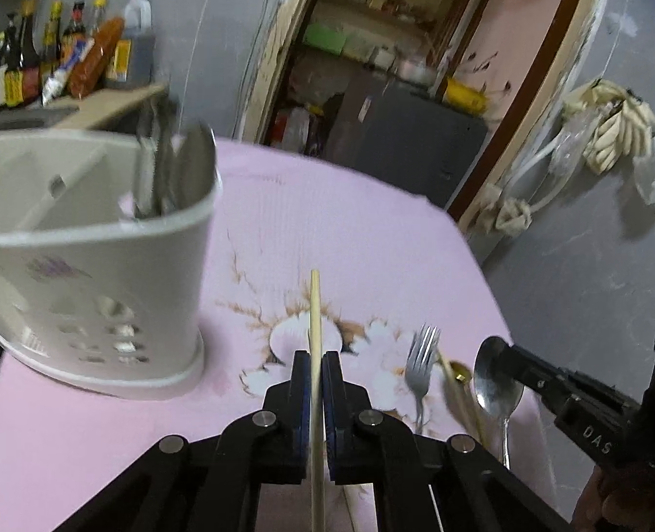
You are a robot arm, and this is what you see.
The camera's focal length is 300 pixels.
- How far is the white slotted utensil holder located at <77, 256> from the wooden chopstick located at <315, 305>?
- Roughly 0.109 m.
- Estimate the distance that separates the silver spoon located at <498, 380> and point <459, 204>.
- Roughly 0.873 m.
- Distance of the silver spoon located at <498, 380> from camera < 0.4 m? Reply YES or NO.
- YES.
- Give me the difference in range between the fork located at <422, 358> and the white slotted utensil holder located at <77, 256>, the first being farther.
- Roughly 0.176 m.
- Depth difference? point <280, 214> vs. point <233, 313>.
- Roughly 0.093 m.
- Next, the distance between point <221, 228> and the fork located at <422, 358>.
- Roughly 0.211 m.
